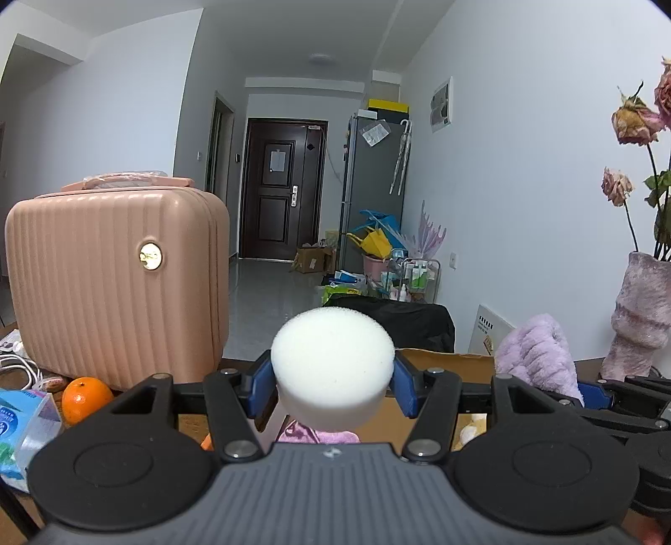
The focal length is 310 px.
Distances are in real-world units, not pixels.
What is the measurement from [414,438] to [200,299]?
0.890 feet

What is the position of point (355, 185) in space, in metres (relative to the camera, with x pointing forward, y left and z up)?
(2.747, -0.193, 0.857)

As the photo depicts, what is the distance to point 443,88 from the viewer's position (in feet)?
5.725

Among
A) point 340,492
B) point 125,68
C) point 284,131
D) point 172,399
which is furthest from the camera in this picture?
point 284,131

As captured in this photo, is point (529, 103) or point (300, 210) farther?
point (300, 210)

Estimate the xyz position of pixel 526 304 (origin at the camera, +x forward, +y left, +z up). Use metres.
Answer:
(1.013, -0.719, -0.087)

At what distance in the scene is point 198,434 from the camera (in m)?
0.271

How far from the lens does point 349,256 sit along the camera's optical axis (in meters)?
2.921

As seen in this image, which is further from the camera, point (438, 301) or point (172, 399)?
point (438, 301)

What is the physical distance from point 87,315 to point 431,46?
282.6cm

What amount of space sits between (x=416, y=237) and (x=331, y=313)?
2.368 meters

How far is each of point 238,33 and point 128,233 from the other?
3369 millimetres

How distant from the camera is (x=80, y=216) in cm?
23.3

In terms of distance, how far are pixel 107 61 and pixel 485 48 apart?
308.8 cm

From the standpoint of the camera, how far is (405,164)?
2699 mm

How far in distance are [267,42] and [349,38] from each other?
897mm

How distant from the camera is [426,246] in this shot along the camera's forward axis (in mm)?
2139

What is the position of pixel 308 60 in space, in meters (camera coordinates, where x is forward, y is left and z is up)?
(3.089, 0.313, 2.652)

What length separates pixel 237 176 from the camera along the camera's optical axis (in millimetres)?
4100

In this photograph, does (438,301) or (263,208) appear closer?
(438,301)

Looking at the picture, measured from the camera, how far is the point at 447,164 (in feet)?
5.941

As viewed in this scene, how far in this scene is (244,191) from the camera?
437.4 centimetres

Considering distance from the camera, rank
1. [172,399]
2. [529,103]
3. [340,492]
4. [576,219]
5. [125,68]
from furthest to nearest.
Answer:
1. [125,68]
2. [529,103]
3. [576,219]
4. [172,399]
5. [340,492]
